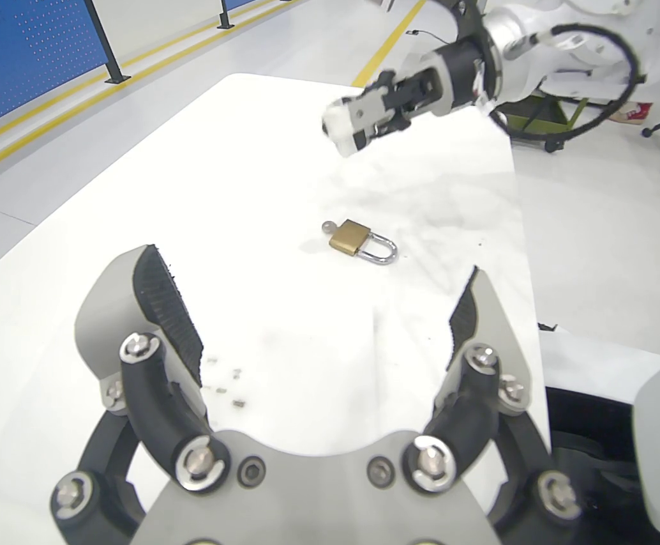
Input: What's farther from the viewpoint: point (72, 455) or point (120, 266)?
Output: point (72, 455)
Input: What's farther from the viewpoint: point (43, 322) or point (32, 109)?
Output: point (32, 109)
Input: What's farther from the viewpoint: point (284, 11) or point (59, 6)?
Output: point (284, 11)
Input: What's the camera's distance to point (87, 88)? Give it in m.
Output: 2.02
